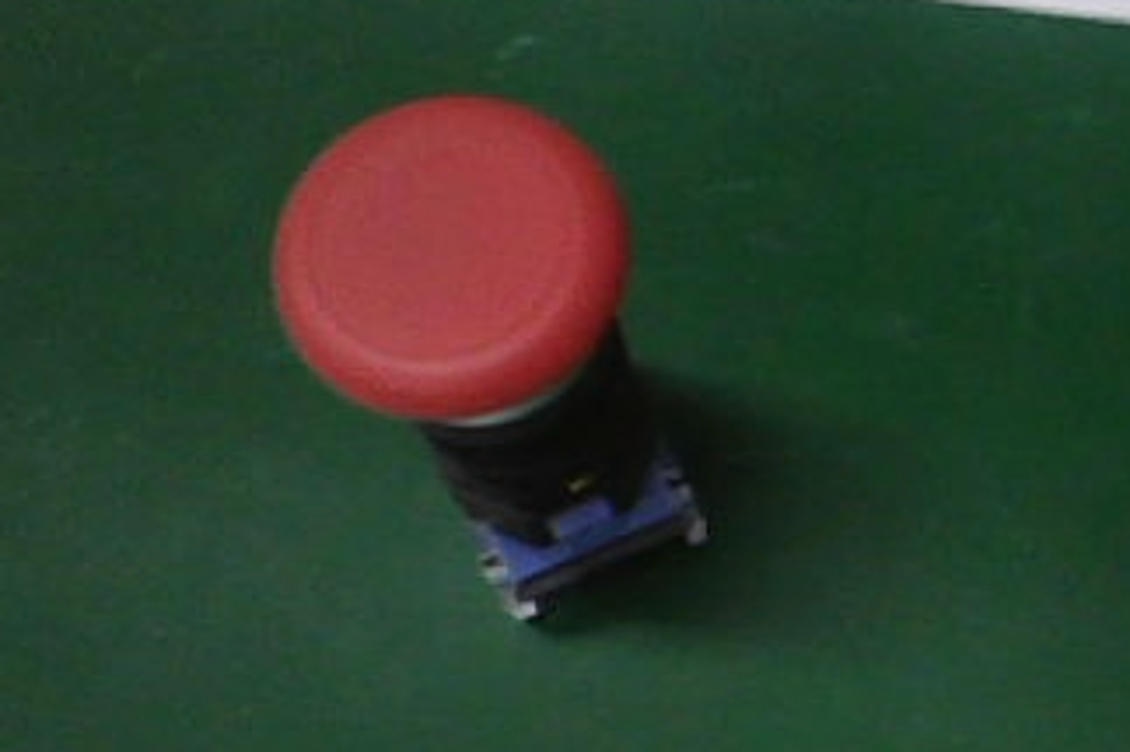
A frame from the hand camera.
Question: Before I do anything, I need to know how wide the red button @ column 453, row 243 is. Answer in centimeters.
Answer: 4 cm

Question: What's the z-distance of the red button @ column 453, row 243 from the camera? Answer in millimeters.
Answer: 182 mm

